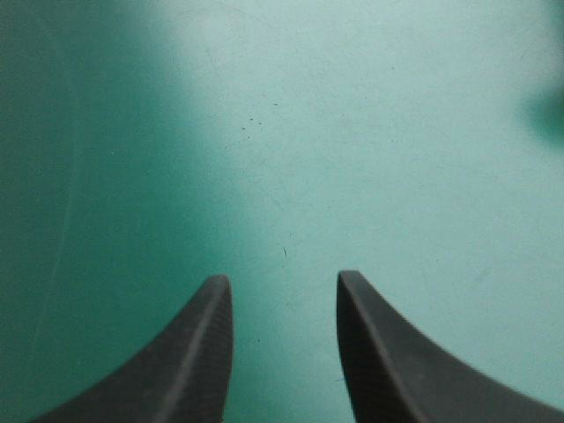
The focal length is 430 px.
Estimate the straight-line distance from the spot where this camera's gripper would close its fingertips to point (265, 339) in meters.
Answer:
0.20

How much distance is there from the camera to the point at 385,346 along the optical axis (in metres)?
0.08

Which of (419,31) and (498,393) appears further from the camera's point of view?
(419,31)

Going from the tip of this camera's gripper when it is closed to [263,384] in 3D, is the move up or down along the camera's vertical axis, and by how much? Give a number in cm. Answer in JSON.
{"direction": "down", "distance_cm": 9.8}

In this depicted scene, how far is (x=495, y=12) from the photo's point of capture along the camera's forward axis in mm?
475

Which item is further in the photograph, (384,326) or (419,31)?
(419,31)

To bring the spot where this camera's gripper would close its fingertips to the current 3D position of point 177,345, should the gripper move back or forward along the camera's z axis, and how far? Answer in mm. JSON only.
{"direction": "back", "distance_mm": 38}

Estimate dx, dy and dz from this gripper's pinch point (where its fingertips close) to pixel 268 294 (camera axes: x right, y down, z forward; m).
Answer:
(-0.010, 0.047, 0.205)

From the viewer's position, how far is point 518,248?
1.069 feet

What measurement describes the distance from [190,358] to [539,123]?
1.324 ft

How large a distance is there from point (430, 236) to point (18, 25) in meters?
0.55

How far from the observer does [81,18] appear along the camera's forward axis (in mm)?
549

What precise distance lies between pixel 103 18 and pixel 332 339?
1.545 ft

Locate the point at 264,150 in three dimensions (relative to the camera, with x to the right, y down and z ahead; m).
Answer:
(-0.013, -0.037, 0.402)

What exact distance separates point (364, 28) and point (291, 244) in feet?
0.90

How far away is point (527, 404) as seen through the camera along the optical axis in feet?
0.20

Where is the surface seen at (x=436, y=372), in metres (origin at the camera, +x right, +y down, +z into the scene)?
(0.025, 0.029, 0.070)

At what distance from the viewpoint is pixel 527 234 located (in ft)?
1.08

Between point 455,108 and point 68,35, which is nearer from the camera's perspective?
point 455,108

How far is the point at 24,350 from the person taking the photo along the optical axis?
320 mm

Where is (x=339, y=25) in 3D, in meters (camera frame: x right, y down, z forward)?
(0.068, -0.186, 0.493)

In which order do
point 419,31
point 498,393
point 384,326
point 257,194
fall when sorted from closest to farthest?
point 498,393 < point 384,326 < point 257,194 < point 419,31

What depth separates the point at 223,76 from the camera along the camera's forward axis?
465 mm

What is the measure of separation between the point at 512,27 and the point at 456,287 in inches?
11.92

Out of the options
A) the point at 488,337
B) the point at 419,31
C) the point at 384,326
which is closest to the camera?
the point at 384,326

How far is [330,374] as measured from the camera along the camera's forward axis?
0.953ft

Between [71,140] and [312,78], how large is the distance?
0.25 meters
